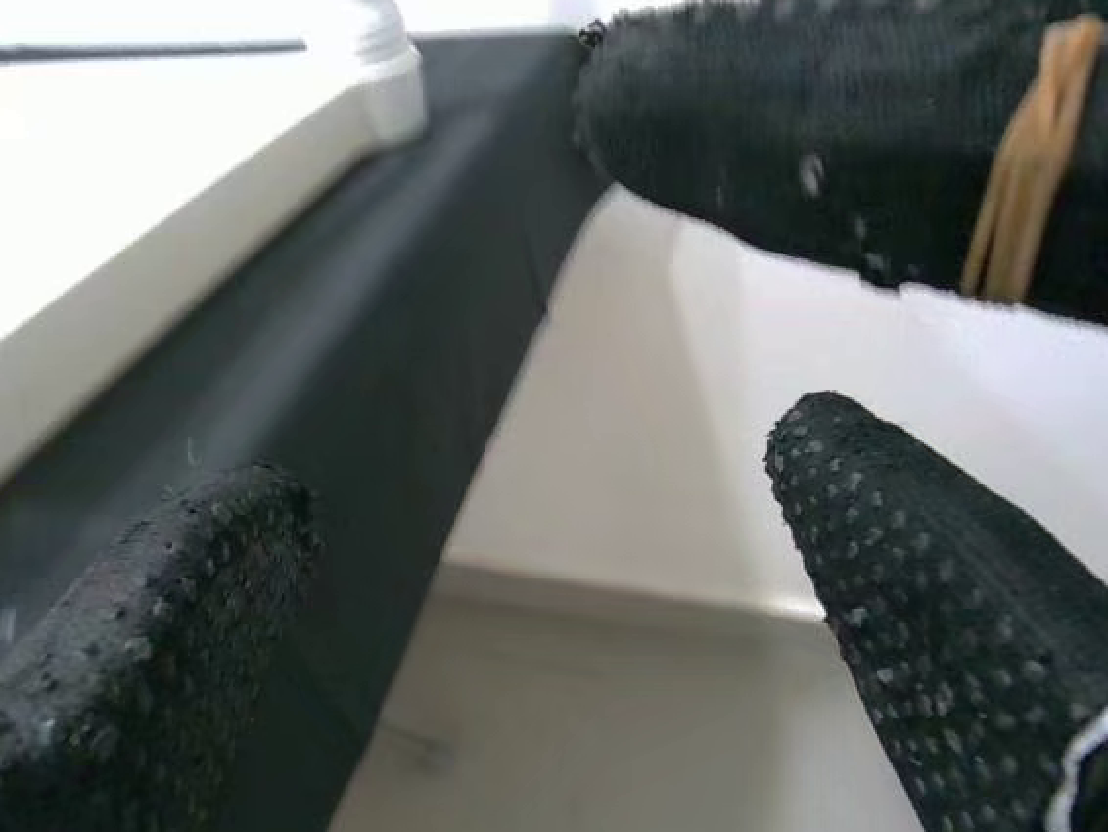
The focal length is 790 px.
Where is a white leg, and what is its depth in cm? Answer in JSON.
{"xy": [357, 30], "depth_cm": 37.4}
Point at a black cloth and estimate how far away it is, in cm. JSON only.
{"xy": [443, 243], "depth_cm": 32.8}
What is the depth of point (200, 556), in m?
0.073
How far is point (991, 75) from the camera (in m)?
0.068
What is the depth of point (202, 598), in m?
0.071
